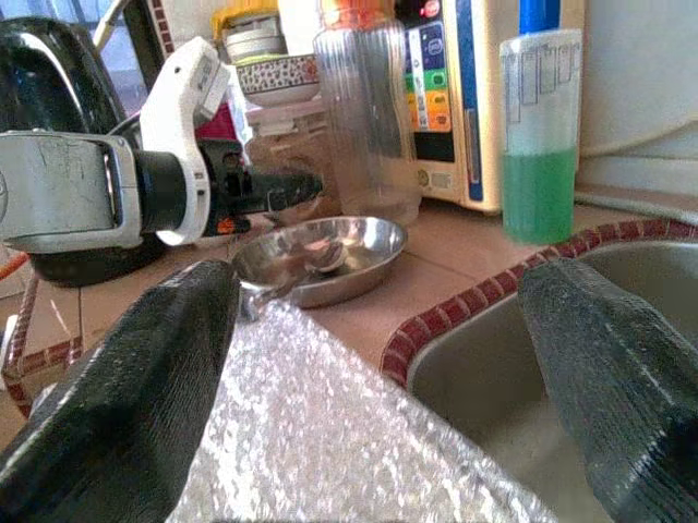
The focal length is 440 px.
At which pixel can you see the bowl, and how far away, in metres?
(326, 259), 0.398 metres

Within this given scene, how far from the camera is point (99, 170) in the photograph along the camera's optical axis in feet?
0.698

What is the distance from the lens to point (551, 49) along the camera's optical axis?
330mm

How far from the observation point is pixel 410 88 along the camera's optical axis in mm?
467

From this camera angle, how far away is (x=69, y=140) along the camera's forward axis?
20.3cm

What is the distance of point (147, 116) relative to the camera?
270mm

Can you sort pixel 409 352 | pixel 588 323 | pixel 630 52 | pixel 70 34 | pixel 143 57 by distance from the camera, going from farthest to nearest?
1. pixel 143 57
2. pixel 630 52
3. pixel 70 34
4. pixel 409 352
5. pixel 588 323

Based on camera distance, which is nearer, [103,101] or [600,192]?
[103,101]

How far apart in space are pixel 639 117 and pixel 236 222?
1.419 ft

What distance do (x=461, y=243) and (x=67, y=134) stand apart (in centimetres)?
32.8

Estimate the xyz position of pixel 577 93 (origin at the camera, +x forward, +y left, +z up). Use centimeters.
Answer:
(34.9, -18.5, 13.0)

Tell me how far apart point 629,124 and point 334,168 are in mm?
323

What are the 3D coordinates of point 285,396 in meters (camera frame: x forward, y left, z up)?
(0.233, 0.034, -0.076)

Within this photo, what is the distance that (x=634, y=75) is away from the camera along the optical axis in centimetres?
44.5

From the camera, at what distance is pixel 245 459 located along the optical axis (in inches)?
7.76

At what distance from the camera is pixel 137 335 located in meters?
0.066

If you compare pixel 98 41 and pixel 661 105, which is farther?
pixel 98 41

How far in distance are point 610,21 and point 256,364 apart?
1.596 ft
